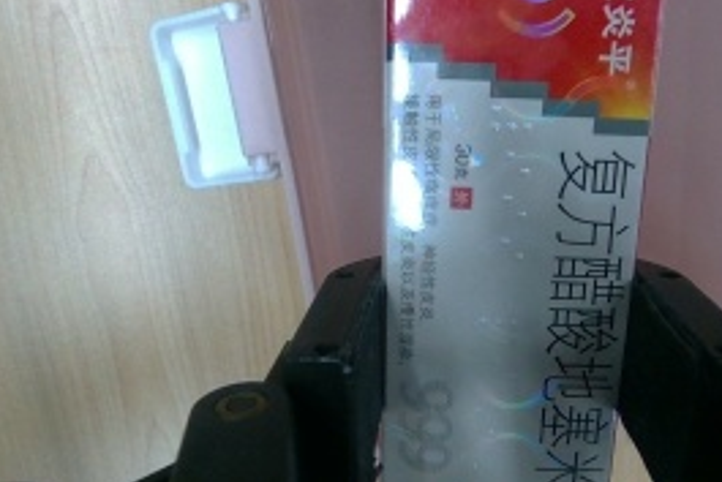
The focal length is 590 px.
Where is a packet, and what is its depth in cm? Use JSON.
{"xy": [524, 28], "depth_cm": 7.3}
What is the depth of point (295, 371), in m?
0.068
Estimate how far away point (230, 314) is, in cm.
28.2
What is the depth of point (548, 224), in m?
0.079
